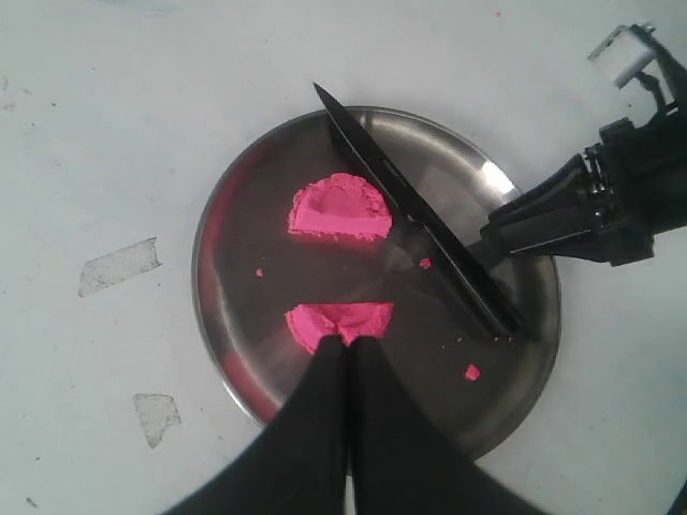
Question: Depth to the spot at pixel (176, 276), please. (Unit: cm) Tell me briefly.
Answer: It's roughly 34.3 cm from the lens.

Question: How far off is the spot at pixel (598, 31) from whoever took this picture? (Unit: cm) Tell me briefly.
Answer: It's 52.3 cm away.

Question: From the camera, how far is the spot at pixel (254, 296)? (Unit: cm) Tell me briefly.
Answer: Around 34.9 cm.

Question: Quick one: how much further out is the spot at pixel (282, 86) than the spot at pixel (310, 303)? (Unit: cm) Tell me briefly.
Answer: It's 5.8 cm farther away.

